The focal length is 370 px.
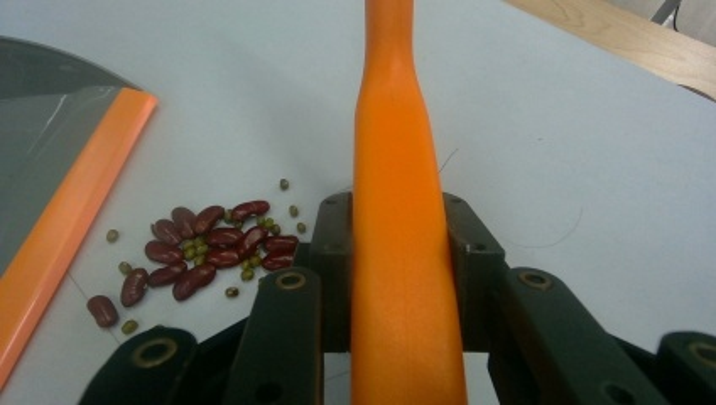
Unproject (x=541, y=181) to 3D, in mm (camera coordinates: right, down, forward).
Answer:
(90, -10, 179)

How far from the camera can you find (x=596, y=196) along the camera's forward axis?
176 mm

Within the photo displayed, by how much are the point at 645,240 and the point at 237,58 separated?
231mm

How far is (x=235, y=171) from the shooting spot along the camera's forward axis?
0.174m

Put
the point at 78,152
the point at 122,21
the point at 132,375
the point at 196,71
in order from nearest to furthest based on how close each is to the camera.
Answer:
the point at 132,375, the point at 78,152, the point at 196,71, the point at 122,21

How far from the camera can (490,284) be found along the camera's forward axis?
0.076 metres

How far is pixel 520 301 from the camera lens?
65 millimetres

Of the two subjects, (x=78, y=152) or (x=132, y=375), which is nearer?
(x=132, y=375)

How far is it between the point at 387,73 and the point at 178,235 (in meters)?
0.107

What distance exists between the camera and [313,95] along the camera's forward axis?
0.203 m

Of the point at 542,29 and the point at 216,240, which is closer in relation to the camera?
the point at 216,240

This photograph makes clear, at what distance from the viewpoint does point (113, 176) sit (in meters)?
0.167

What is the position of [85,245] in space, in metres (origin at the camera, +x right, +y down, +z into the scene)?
(-0.113, 0.018, 0.152)

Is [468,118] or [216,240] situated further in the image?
[468,118]

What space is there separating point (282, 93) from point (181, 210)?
0.278 feet

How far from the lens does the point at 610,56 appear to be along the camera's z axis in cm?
23.3

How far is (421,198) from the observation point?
9.1 cm

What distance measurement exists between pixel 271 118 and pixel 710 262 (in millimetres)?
214

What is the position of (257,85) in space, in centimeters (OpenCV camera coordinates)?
(-5.6, -6.5, 20.5)

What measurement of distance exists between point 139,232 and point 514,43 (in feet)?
0.787

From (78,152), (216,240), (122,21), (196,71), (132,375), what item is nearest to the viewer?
(132,375)

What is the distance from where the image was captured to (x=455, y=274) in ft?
0.261

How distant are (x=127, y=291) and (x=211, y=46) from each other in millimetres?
151
